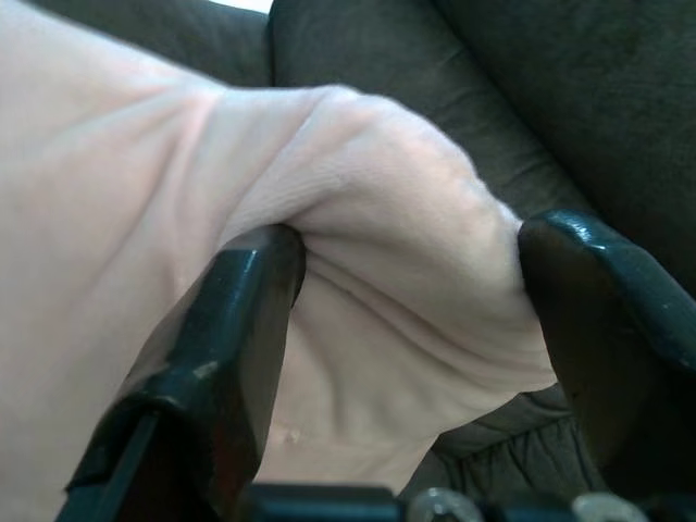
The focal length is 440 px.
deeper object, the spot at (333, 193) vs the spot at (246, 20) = spot at (246, 20)
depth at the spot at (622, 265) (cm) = 7
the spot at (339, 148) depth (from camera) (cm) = 9
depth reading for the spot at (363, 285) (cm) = 10
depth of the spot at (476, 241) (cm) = 9
